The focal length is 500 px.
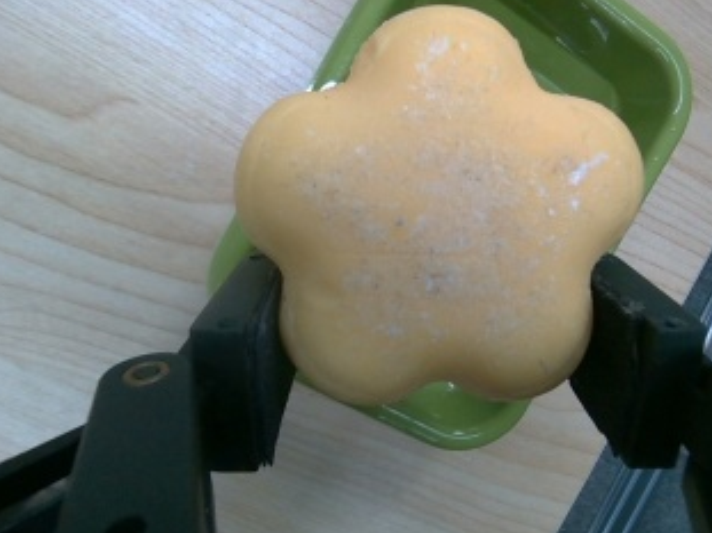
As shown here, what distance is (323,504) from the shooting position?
17.0 centimetres

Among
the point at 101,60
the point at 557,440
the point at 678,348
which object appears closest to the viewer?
the point at 678,348

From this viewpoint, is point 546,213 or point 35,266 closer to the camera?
point 546,213

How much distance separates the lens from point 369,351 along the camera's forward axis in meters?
0.07

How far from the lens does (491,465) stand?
174 mm

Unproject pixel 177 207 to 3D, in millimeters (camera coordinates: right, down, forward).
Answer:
(-53, -18, 155)

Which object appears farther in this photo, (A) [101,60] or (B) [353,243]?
(A) [101,60]

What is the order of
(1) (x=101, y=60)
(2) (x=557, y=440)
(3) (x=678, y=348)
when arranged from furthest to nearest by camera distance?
(2) (x=557, y=440) > (1) (x=101, y=60) > (3) (x=678, y=348)

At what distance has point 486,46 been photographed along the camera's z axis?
68 millimetres

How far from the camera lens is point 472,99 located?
0.224 ft

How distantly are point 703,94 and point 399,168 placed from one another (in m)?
0.16

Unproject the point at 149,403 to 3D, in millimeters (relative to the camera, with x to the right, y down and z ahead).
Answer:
(-25, 17, 63)

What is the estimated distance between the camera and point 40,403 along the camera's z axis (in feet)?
0.52

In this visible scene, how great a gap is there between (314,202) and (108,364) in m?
0.12

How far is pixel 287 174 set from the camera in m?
0.07

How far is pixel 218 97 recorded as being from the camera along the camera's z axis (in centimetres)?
15.3

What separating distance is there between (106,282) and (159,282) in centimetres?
1.5

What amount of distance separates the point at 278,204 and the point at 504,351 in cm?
3.9

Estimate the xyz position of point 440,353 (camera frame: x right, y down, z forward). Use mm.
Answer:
(13, 13, 74)

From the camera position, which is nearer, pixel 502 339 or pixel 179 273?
pixel 502 339

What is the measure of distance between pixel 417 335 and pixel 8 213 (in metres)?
0.14

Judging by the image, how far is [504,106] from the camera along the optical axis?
69 mm

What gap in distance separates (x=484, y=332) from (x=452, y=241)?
0.01m
